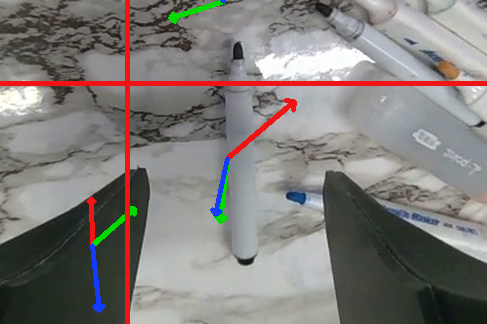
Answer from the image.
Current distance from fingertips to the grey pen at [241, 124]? Estimated at 3.1 centimetres.
